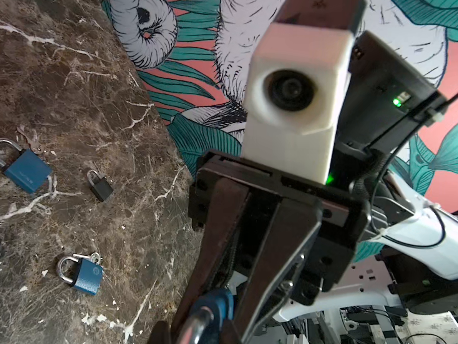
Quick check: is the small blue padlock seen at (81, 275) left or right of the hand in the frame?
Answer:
Left
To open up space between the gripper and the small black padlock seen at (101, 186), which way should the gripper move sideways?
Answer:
Right
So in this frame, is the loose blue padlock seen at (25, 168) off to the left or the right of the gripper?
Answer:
Left
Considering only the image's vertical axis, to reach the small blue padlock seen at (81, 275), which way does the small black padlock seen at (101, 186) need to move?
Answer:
Down
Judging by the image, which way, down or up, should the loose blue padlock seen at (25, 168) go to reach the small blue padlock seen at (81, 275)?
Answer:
Down
